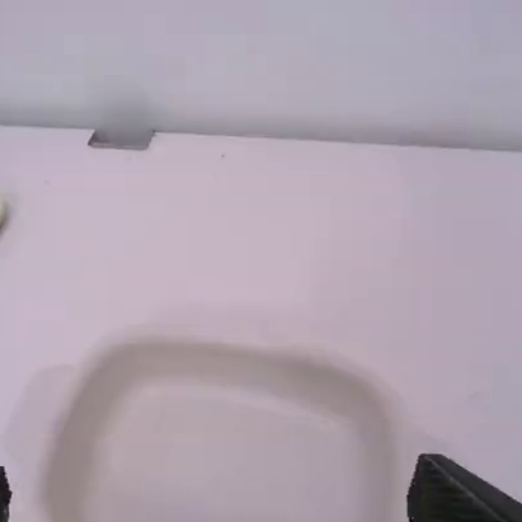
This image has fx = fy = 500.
teleop check: sideways distance from claw to the white dish at (219, 465)?

0.5 cm to the right

How much does the wrist need to advance for the fingertips to be even with the white dish at (219, 465)?

15.2 cm

